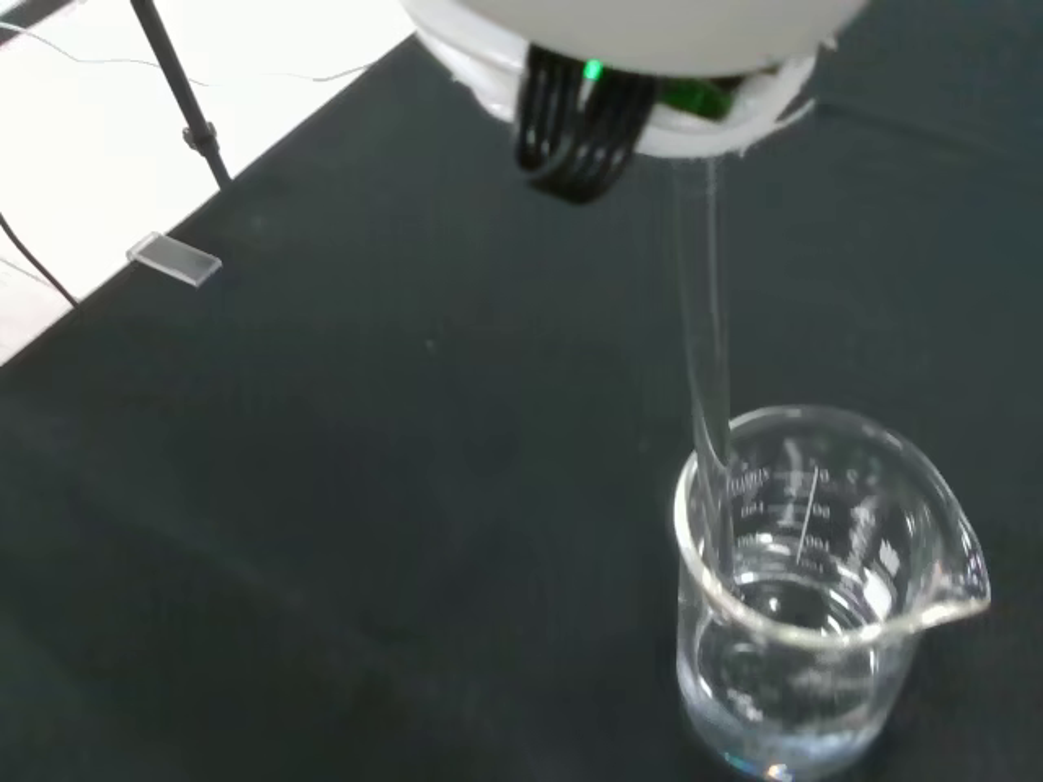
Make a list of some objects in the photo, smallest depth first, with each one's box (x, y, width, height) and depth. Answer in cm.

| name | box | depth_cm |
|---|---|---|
| clear glass beaker | [673, 407, 316, 375] | 31.3 |
| black tripod stand | [130, 0, 101, 187] | 105.9 |

